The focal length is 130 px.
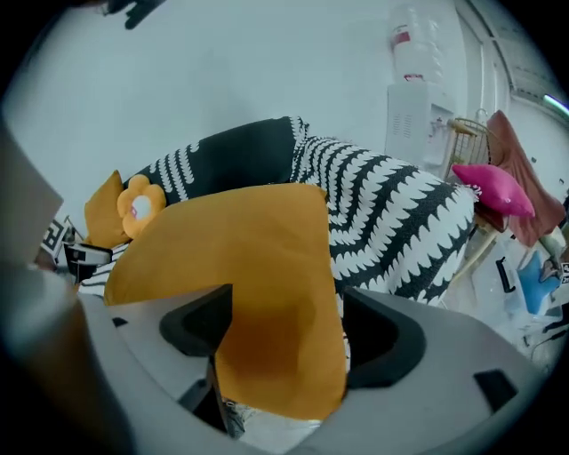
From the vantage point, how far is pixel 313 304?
162 mm

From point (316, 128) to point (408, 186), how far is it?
0.593 meters

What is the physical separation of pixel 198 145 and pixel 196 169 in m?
0.109

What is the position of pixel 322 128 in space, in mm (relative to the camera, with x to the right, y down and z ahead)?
(179, -482, 571)

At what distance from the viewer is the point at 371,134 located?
1.994 feet

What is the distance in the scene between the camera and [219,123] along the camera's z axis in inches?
19.04

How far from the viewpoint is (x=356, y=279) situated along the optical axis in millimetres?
204

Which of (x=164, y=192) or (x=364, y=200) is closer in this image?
(x=364, y=200)

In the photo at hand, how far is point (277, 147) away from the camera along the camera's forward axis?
0.527 m

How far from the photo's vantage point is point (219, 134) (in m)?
0.489

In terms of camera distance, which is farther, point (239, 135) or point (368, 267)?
point (239, 135)

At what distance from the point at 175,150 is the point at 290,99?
594 millimetres

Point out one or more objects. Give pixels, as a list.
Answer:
- water dispenser [418,97]
- pink cushion [493,188]

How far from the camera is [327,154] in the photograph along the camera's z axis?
352 millimetres

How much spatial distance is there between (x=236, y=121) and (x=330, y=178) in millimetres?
505

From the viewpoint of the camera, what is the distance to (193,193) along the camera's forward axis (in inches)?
21.66

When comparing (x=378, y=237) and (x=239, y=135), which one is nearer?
(x=378, y=237)

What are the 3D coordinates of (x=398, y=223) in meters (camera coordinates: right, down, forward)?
(0.168, -0.003, 0.166)
